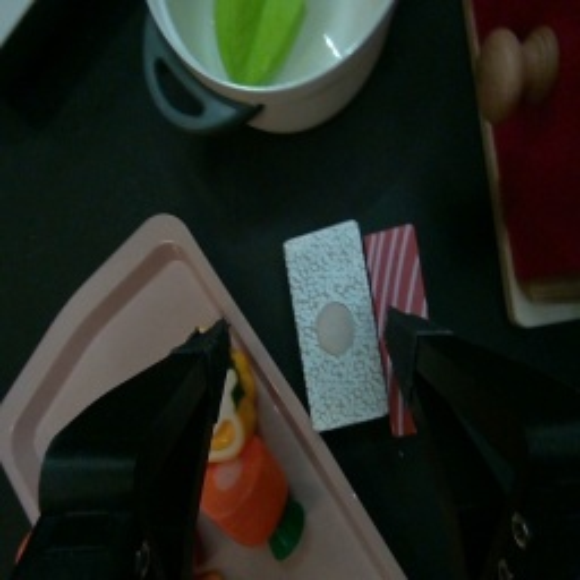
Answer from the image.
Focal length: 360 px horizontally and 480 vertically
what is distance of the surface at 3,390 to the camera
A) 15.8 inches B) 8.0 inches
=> B) 8.0 inches
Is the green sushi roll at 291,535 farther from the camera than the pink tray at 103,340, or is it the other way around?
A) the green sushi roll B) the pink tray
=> B) the pink tray
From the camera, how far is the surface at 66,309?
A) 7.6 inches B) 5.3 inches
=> A) 7.6 inches
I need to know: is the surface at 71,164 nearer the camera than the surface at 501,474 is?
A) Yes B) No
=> B) No
